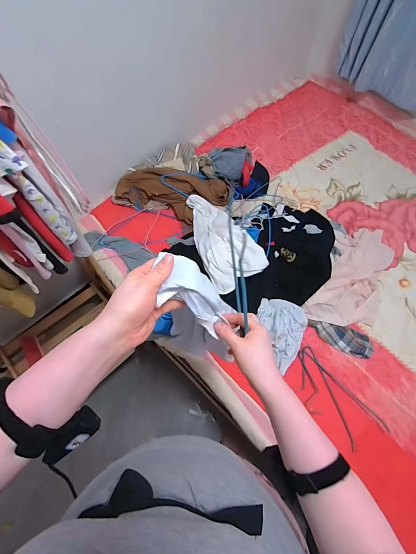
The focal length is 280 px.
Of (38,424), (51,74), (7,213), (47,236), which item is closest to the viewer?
(38,424)

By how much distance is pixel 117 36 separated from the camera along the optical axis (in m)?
1.05

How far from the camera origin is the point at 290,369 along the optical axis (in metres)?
0.97

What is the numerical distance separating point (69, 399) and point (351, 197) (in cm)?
145.6

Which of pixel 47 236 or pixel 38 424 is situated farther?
pixel 47 236

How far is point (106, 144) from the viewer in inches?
49.37

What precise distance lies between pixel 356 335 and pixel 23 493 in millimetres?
1494

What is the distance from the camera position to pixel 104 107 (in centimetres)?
116.4

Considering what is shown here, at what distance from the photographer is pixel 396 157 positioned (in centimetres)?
149.6

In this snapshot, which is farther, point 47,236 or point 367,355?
point 367,355

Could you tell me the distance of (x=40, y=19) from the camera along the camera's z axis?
848 mm

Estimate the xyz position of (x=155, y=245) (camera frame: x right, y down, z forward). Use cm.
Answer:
(-22.4, -13.5, 118.3)

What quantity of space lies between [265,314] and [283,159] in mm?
887

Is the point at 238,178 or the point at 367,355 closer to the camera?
the point at 367,355

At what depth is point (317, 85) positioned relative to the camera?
1695mm

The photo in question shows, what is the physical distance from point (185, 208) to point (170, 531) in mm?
1104

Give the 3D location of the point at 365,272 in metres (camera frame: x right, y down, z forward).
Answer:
(0.608, -0.016, 1.073)

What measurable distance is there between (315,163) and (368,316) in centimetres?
82.8

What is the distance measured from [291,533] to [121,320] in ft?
1.21

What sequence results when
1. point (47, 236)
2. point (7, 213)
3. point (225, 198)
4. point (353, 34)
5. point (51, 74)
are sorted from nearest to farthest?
1. point (7, 213)
2. point (47, 236)
3. point (51, 74)
4. point (225, 198)
5. point (353, 34)

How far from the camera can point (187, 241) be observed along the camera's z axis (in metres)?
1.16

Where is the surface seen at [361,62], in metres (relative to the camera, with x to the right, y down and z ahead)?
(0.793, -1.111, 1.444)

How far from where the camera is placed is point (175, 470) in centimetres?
36.7
